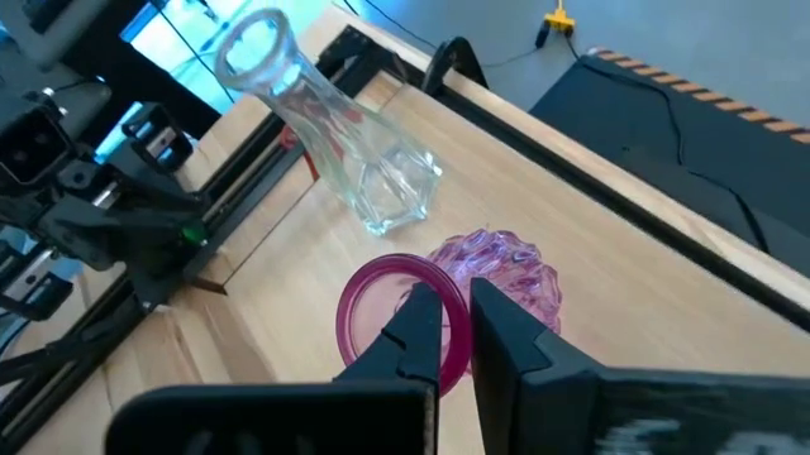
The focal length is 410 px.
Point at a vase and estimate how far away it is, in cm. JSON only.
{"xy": [377, 168], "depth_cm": 22.9}
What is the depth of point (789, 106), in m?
1.08
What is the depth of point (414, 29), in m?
1.76
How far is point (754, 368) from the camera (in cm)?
16.0
